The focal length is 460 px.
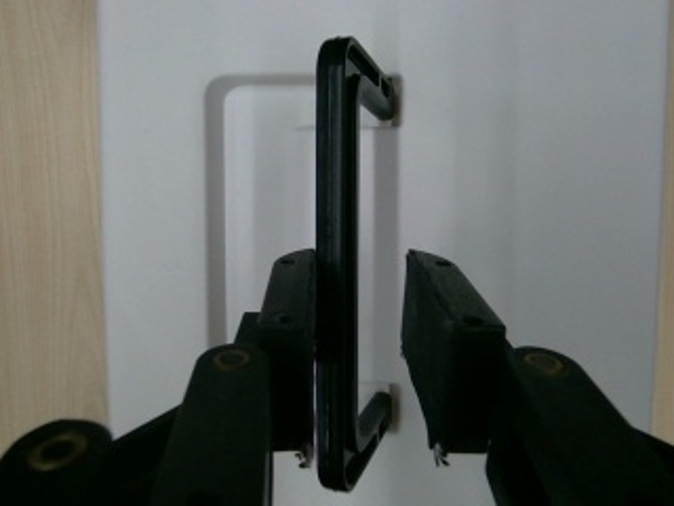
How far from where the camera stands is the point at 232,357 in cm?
7.0

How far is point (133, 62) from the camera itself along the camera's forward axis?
13.8 centimetres

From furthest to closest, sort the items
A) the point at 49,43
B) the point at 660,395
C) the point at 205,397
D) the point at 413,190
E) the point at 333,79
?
the point at 660,395 → the point at 49,43 → the point at 413,190 → the point at 333,79 → the point at 205,397

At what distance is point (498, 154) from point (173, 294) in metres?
0.109

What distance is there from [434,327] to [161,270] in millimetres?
94

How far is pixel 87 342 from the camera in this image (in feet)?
0.924

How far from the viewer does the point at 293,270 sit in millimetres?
92

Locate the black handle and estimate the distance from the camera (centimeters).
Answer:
(338,211), 9.4 centimeters

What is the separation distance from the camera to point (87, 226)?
27.6 cm

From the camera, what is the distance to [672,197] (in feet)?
0.974

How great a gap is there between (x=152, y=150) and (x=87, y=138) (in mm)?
169

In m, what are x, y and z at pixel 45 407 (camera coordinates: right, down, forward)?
(-0.187, 0.099, 0.283)

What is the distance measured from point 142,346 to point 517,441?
115 millimetres

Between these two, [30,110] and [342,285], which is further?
[30,110]

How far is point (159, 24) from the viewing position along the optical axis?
0.453 ft

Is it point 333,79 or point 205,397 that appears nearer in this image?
point 205,397

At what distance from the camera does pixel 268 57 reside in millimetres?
141

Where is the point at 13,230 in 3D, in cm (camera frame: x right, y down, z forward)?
(-20.1, -1.4, 27.4)
